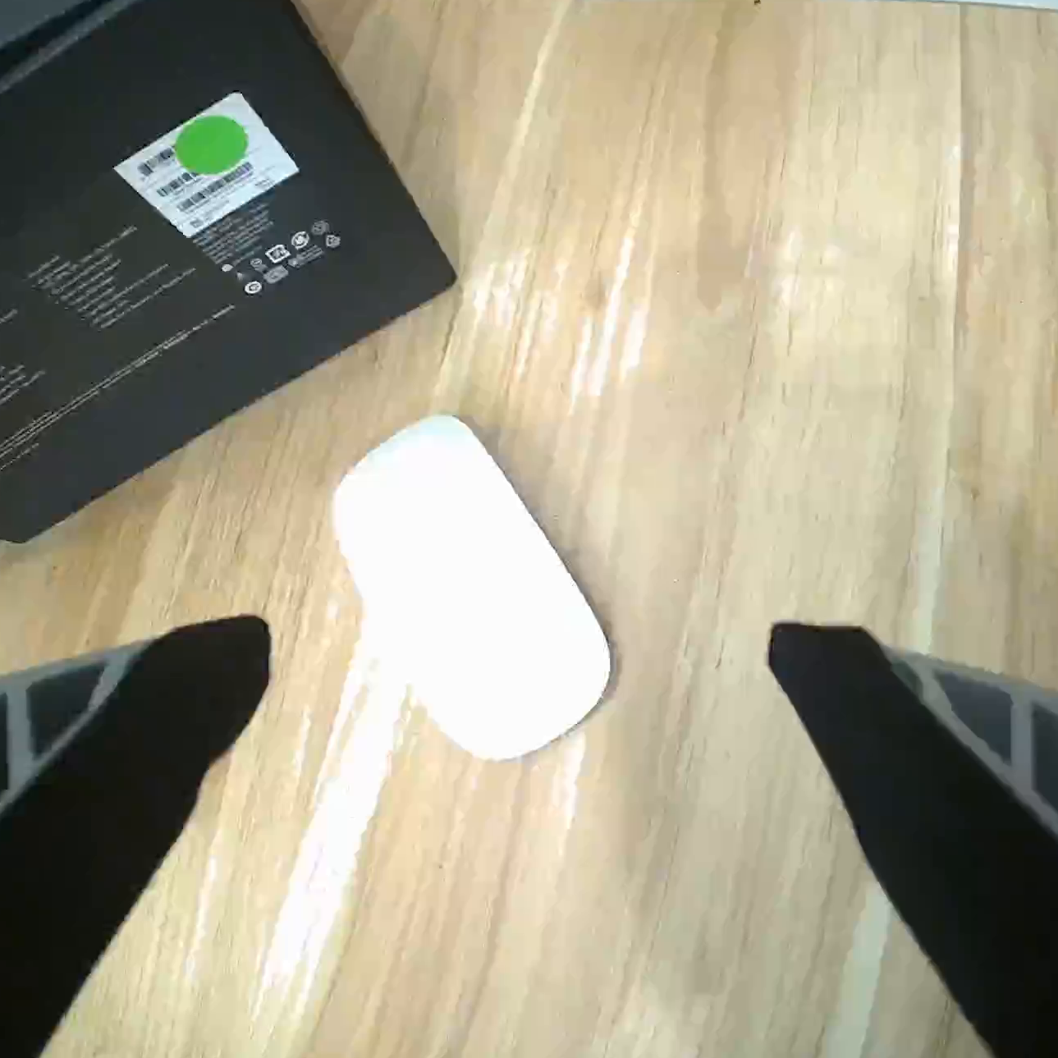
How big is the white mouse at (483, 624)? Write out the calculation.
True size ≈ 11.2 cm
Endpoints: (367, 455), (559, 734)
Size in pixels = sqrt((559 - 367)^2 + (734 - 455)^2) = 339 px
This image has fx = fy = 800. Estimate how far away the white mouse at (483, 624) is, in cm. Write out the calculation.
Distance = focal length * true size / size in pixels = 800 * 11.2 / 339 = 26.4 cm
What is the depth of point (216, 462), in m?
0.301
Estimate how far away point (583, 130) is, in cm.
31.6
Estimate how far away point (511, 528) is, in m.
0.253
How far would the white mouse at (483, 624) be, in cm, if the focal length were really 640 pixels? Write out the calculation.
Distance = focal length * true size / size in pixels = 640 * 11.2 / 339 = 21.1 cm
